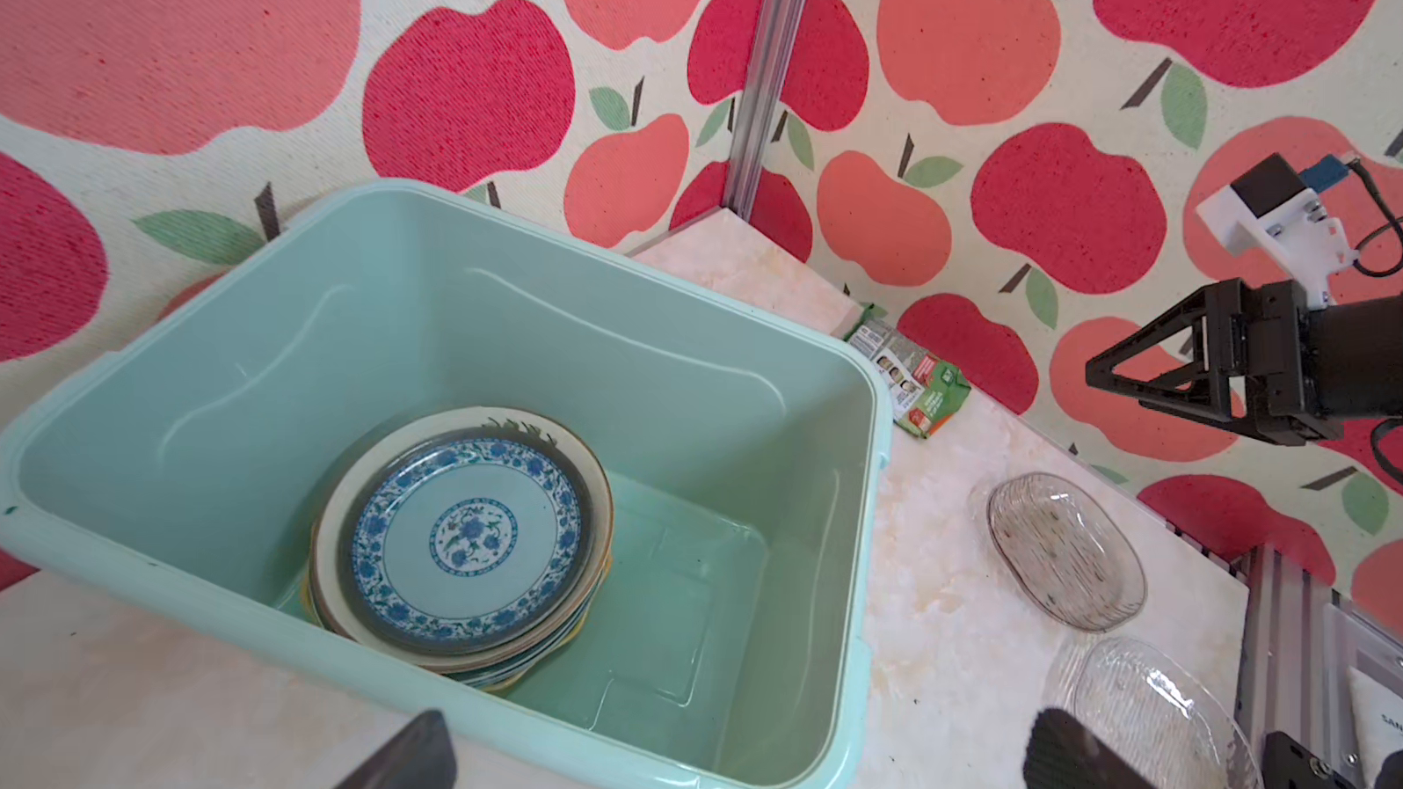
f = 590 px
* **the plastic bin physical width (millimeters):** 349
* **range the blue-patterned plate seen at (x=472, y=536) to the plastic bin seen at (x=422, y=312) (millimeters):** 155
